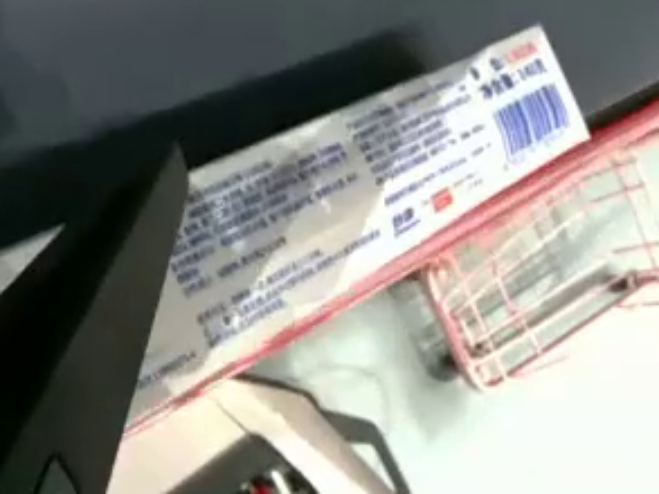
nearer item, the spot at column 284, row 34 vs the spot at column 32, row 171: The spot at column 32, row 171.
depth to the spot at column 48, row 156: 8 inches.
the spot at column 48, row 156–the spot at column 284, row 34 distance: 3 inches.
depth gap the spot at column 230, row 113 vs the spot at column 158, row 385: 3 inches.
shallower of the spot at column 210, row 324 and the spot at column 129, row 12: The spot at column 210, row 324.
